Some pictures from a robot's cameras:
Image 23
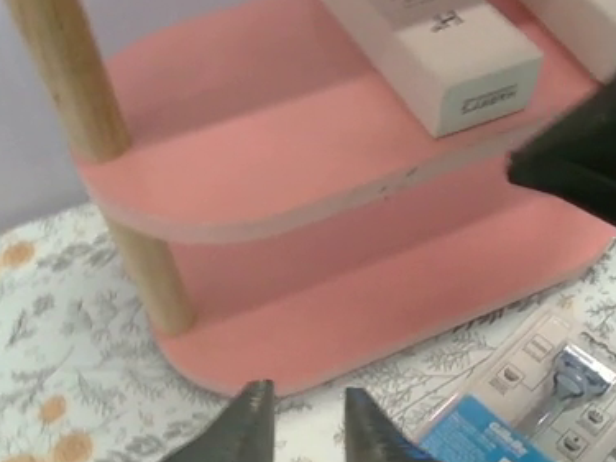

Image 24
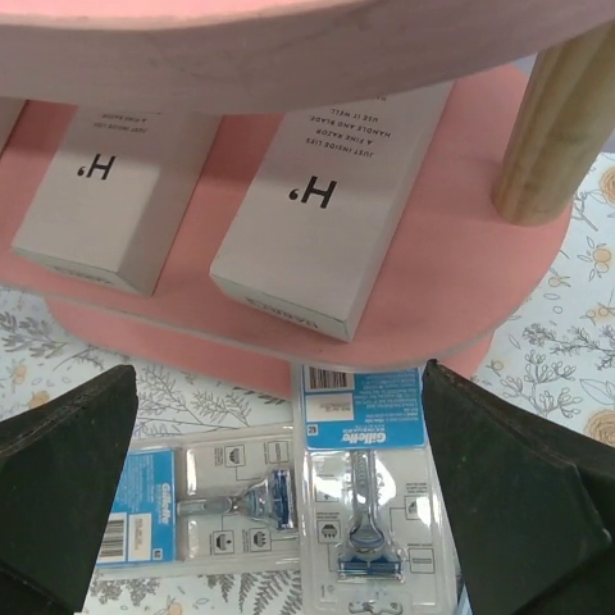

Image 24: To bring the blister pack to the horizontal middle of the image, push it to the right.
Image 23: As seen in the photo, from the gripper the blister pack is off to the right.
